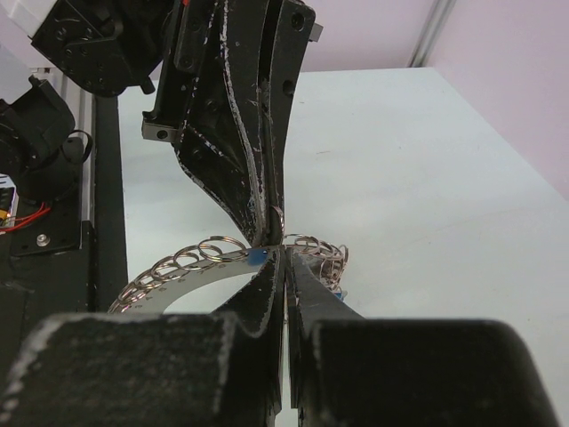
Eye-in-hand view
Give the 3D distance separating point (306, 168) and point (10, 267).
around 40.7 centimeters
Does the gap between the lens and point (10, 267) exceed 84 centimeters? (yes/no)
no
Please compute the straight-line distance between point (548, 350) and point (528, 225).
around 20.5 centimeters
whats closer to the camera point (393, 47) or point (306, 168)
point (306, 168)
